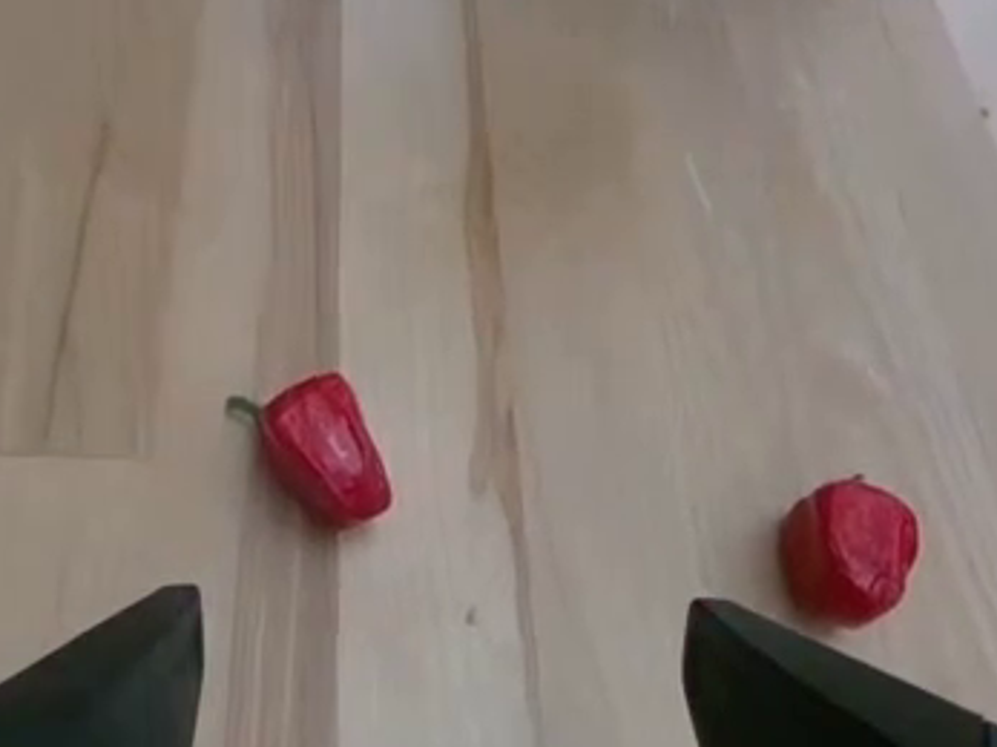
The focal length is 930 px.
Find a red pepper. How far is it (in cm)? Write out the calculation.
Position in the image: (314, 432)
Endpoints: (287, 393), (344, 528)
Size in the image = sqrt((344 - 287)^2 + (528 - 393)^2) = 147 px
Physical size ≈ 3.5 cm
Depth = focal length * physical size / size in the image = 930 * 3.5 / 147 = 22.1 cm
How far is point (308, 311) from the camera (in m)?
0.259
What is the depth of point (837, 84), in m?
0.334
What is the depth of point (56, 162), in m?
0.270
